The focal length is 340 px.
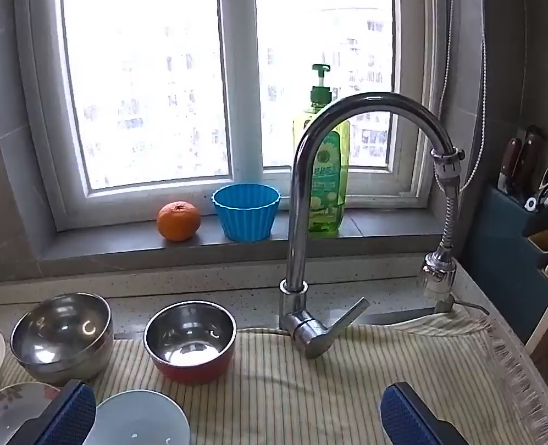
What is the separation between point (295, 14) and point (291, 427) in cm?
65.0

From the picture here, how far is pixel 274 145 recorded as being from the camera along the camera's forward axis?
655mm

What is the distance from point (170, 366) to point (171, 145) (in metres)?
0.425

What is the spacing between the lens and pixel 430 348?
413mm

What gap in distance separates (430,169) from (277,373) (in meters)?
0.522

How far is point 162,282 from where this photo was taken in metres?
0.550

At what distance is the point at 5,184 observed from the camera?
433mm

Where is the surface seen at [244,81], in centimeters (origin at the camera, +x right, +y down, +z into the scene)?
(-4.5, -24.8, 55.5)

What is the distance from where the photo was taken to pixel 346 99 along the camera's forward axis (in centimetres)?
31.5

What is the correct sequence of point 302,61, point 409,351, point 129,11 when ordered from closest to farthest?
point 409,351
point 129,11
point 302,61

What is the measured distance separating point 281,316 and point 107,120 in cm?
47.1

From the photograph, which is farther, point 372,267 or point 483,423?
point 372,267

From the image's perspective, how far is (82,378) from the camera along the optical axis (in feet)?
1.045

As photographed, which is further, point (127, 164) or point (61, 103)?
point (127, 164)

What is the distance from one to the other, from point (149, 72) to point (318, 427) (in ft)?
1.992

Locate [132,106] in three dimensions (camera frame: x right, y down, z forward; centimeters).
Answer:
(-25.0, -22.3, 56.5)

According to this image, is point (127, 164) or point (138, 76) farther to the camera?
point (127, 164)

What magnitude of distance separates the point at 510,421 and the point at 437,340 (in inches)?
6.46

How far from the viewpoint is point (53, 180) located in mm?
557

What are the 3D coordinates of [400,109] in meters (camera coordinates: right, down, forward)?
(0.127, -0.116, 0.311)

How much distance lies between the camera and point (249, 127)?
1.950ft

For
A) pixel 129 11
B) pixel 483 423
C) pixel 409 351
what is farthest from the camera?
pixel 129 11

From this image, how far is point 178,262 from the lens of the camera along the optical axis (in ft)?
1.807
